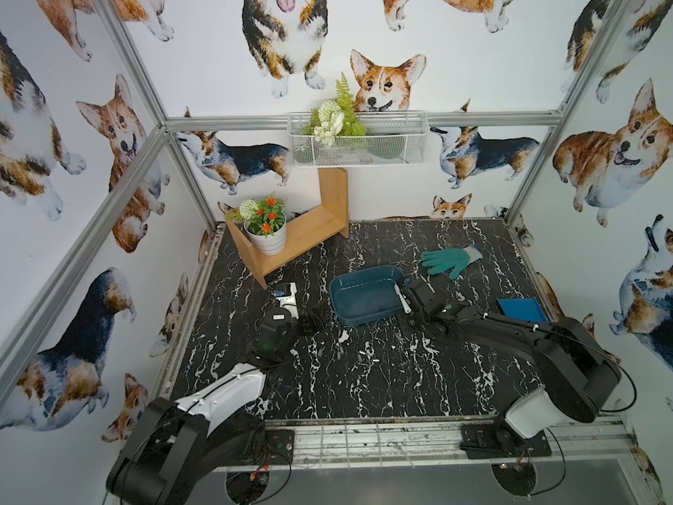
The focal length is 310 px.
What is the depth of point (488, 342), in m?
0.586
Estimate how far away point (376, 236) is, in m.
1.200
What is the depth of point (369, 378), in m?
0.866
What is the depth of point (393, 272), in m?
1.006
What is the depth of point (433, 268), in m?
1.096
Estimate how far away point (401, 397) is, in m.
0.832
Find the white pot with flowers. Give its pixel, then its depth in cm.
(264, 220), 94.3 cm
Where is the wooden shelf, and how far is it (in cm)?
(310, 227), 116.2 cm
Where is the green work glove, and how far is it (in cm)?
(456, 261), 110.1 cm
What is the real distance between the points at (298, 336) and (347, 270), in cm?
37.6
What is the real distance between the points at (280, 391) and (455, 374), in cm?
47.9
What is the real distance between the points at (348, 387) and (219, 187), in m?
0.814
